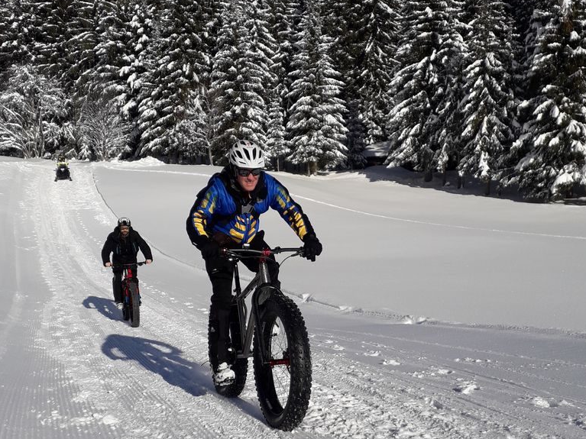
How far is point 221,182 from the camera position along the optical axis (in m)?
4.23

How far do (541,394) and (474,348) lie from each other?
6.00 feet

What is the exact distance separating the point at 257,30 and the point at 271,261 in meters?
46.6

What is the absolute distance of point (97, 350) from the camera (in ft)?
21.2

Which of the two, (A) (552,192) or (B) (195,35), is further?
(B) (195,35)

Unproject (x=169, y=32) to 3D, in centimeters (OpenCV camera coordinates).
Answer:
(-1184, -1792, 4632)

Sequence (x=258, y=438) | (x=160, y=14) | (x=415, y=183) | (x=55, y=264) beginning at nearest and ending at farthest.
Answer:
(x=258, y=438) → (x=55, y=264) → (x=415, y=183) → (x=160, y=14)

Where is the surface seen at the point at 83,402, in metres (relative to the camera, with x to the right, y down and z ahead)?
(-1.83, 1.61, 4.25)

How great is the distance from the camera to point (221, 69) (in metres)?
43.7

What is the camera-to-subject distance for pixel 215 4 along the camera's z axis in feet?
163

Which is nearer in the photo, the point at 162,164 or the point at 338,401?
the point at 338,401

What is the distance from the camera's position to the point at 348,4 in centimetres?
5463

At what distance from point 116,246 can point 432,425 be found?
7303 millimetres

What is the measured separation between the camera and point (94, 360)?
19.3ft

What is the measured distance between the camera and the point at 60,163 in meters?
32.7

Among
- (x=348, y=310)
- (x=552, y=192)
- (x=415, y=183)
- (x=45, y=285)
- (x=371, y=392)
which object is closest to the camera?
(x=371, y=392)

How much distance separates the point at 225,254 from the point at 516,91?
1376 inches

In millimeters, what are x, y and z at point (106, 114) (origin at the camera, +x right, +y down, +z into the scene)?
(-19355, -10948, 50362)

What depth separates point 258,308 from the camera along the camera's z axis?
3837 millimetres

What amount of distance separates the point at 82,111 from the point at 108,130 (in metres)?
3.69

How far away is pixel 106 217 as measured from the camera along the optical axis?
2449 cm

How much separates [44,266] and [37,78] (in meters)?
42.0

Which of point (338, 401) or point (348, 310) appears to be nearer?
point (338, 401)
